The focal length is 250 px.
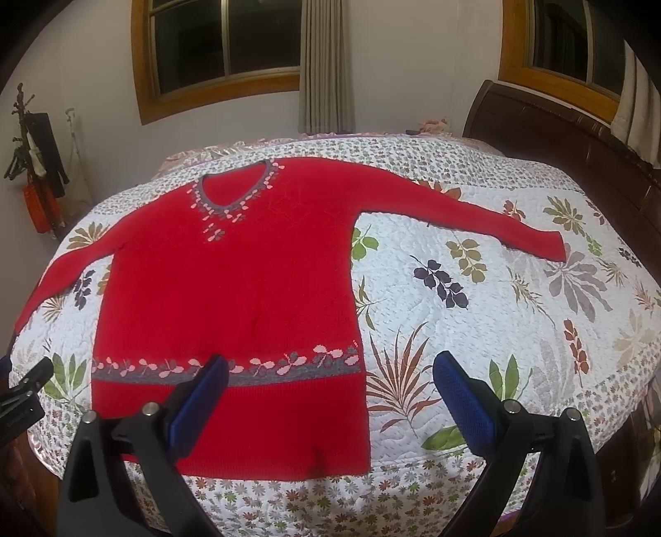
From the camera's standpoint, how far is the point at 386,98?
161.2 centimetres

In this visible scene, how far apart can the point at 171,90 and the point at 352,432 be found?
7.974 ft

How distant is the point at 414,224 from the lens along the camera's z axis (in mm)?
383

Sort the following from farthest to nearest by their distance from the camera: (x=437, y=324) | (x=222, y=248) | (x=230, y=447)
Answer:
(x=222, y=248) → (x=437, y=324) → (x=230, y=447)

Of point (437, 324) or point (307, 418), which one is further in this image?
point (437, 324)

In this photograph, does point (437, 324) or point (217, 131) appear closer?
point (437, 324)

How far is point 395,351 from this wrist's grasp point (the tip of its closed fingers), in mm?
146

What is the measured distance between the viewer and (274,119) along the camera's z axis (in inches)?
65.71

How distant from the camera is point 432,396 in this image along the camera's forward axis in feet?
0.724

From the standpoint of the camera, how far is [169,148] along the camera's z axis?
5.403 ft

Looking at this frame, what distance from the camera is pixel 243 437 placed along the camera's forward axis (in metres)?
0.217

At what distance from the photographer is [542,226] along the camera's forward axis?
1.332ft

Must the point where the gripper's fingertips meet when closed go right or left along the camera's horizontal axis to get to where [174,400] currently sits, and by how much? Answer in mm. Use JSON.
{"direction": "left", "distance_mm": 58}

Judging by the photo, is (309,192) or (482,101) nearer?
(309,192)

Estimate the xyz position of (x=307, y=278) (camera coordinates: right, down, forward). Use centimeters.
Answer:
(-2.9, -0.4, 31.8)

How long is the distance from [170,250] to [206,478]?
0.351 m

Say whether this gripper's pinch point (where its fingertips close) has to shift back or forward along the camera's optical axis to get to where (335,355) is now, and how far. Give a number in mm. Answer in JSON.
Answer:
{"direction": "forward", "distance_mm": 127}

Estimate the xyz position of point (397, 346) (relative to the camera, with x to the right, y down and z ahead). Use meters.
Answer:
(0.070, 0.068, 0.257)

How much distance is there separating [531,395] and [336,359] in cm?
23.3

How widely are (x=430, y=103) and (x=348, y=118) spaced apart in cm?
73.6

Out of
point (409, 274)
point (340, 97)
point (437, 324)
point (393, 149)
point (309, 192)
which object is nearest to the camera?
point (437, 324)

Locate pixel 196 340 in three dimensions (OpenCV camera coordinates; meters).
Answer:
(-0.165, 0.072, 0.275)

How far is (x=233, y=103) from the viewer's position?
1520 millimetres

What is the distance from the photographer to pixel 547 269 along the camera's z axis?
348 mm

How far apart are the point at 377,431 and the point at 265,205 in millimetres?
387

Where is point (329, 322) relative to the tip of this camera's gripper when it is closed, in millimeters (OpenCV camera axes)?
(-3, 9, 151)

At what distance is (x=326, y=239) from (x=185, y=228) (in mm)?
270
